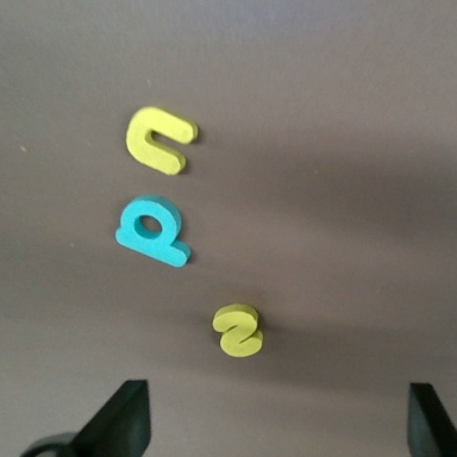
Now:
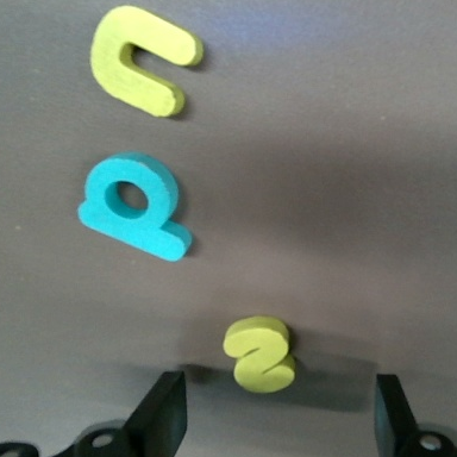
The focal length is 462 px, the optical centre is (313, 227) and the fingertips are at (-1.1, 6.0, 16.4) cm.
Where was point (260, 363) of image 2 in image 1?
[238, 336]
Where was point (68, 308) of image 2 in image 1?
[105, 299]
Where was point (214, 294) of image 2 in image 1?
[206, 288]
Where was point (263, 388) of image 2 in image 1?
[240, 353]
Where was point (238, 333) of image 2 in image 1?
[222, 316]
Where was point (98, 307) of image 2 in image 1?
[125, 298]
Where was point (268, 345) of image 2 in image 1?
[243, 324]
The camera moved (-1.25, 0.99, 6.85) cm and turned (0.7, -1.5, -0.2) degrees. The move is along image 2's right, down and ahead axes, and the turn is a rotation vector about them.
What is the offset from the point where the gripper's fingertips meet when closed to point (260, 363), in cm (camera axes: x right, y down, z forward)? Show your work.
Match in image 1: (238, 336)
Lens distortion: small
With the camera's turn undone = (238, 336) rotated by (-0.7, 1.5, 0.2) degrees = (250, 341)
Shift in y = 341 - 363 = -22 px
Pixels from centre = 341 - 227 = 114 px
Depth = (focal length * move down - pixels from centre * move ahead) / shift = (462 * 0.99 - 114 * 6.85) / (-22) = (457.38 - 780.9) / (-22) = -323.52 / (-22) = 14.7 cm
Right of the camera = (x - centre x) * depth / focal length = (260 - 313) * 14.7 / 462 = -1.7 cm
Down from the camera = (y - centre y) * depth / focal length = (363 - 227) * 14.7 / 462 = 4.3 cm
From the fingertips = (right, down, depth) - fingertips = (-1.7, 4.3, 14.7) - (-1.1, 6.0, 16.4) = (-0.6, -1.7, -1.7) cm
Between the fingers? no
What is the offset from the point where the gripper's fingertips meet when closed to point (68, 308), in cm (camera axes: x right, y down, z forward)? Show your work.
Match in image 1: (105, 299)
Lens distortion: small
With the camera's turn undone = (105, 299) rotated by (-0.7, 1.5, 0.2) degrees = (119, 303)
Shift in x = 119 - 68 = 51 px
Pixels from centre = 119 - 313 = -194 px
Depth = (focal length * move right - pixels from centre * move ahead) / shift = (462 * (-1.25) - (-194) * 6.85) / 51 = (-577.5 - (-1328.9)) / 51 = 751.4 / 51 = 14.7 cm
Right of the camera = (x - centre x) * depth / focal length = (68 - 313) * 14.7 / 462 = -7.8 cm
Down from the camera = (y - centre y) * depth / focal length = (308 - 227) * 14.7 / 462 = 2.6 cm
From the fingertips = (right, down, depth) - fingertips = (-7.8, 2.6, 14.7) - (-1.1, 6.0, 16.4) = (-6.7, -3.4, -1.7) cm
Between the fingers? no
